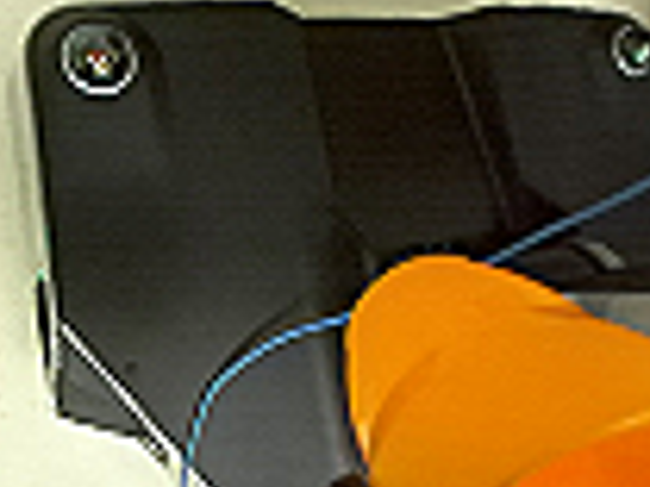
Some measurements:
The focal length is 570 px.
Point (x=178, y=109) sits 43 cm from the camera.
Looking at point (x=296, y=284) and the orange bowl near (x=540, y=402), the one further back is point (x=296, y=284).
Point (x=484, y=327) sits 18 cm from the camera.
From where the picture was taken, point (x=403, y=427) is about 15 cm away.
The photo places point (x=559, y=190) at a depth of 55 cm.
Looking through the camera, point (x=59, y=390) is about 42 cm away.
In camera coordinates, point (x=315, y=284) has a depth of 43 cm.
